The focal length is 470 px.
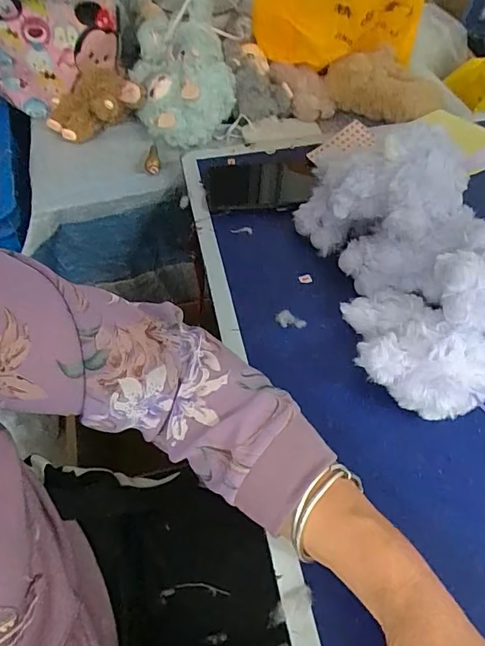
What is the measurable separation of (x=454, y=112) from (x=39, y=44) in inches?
22.02

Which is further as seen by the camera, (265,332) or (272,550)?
(265,332)

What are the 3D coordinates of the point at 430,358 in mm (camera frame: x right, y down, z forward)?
(146, 27, 362)

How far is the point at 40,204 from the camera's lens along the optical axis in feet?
1.928

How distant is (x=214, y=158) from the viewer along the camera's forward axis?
0.575 m

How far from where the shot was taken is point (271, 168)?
0.563 m

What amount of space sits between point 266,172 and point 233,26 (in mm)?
301

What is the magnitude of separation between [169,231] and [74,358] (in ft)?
1.259

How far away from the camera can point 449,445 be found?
0.384m

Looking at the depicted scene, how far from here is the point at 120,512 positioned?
1.506 ft

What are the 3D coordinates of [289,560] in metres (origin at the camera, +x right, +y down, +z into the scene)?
(0.034, 0.172, 0.339)

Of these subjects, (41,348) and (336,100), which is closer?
(41,348)

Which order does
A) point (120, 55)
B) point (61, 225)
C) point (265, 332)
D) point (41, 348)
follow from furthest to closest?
1. point (120, 55)
2. point (61, 225)
3. point (265, 332)
4. point (41, 348)

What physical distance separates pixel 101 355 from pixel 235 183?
324mm

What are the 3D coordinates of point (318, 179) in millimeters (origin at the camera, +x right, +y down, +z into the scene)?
(85, -160, 520)

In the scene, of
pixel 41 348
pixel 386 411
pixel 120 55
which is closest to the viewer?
pixel 41 348

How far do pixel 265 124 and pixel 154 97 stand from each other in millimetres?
155

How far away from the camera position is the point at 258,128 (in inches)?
25.86

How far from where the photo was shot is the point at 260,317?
1.510 ft

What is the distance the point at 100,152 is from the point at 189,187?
0.163 meters

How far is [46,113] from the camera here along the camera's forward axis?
662mm

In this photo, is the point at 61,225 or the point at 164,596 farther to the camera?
the point at 61,225

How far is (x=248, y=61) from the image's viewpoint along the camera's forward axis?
0.641m
